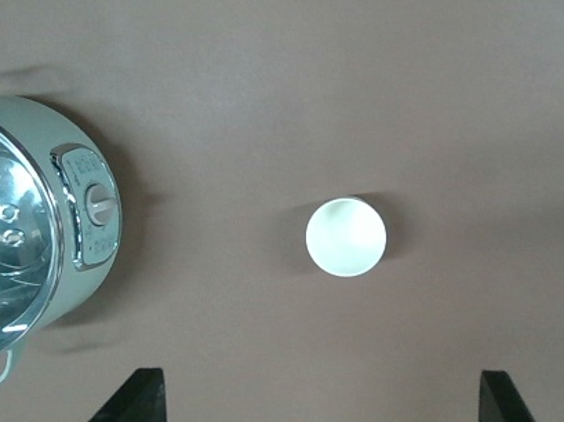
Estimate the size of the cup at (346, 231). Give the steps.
Physical size ~ 7.6 cm
Endpoints: (346, 197), (346, 276)
Size in the image = 276 - 197 = 79 px
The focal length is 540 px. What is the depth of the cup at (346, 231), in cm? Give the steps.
Depth = focal length * physical size / size in the image = 540 * 7.6 / 79 = 51.9 cm
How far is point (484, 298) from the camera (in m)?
0.61
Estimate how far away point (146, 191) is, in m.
0.60
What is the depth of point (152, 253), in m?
0.61
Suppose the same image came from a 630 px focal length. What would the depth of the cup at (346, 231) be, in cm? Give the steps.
Depth = focal length * physical size / size in the image = 630 * 7.6 / 79 = 60.6 cm
